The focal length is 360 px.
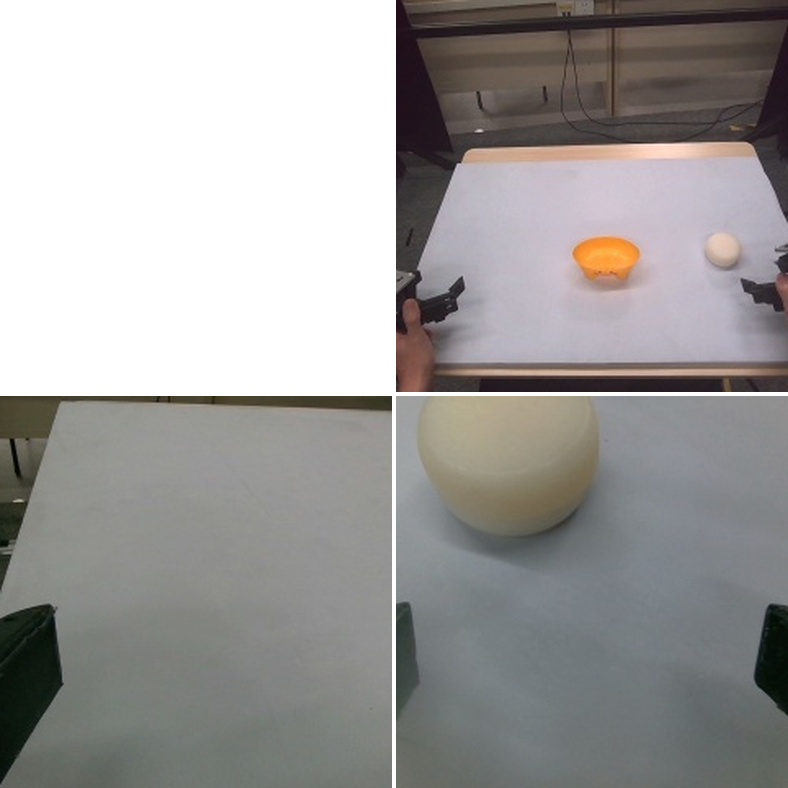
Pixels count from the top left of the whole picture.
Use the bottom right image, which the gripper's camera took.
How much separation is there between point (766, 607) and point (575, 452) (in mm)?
90

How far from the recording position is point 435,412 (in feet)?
0.383

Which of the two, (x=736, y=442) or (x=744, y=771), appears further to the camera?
(x=736, y=442)

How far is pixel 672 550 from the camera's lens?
14.6 centimetres

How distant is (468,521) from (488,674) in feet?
0.186

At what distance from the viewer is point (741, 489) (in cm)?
16.0

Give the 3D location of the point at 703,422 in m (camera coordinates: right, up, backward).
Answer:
(0.052, 0.080, -0.174)

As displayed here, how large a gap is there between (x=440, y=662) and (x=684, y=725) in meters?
0.086

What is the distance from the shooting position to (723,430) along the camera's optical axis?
17.3 cm

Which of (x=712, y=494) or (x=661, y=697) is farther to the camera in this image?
(x=712, y=494)

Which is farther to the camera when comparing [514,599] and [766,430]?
[766,430]

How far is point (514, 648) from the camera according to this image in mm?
125

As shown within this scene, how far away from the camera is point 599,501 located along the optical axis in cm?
15.2

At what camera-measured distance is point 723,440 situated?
0.560ft

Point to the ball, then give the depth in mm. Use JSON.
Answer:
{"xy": [509, 458], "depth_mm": 112}

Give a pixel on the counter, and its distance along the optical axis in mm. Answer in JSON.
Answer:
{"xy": [713, 519], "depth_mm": 153}

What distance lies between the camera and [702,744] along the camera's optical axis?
120 millimetres

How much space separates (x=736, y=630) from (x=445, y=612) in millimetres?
107

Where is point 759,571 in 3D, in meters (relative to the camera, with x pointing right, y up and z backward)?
(0.064, 0.008, -0.146)
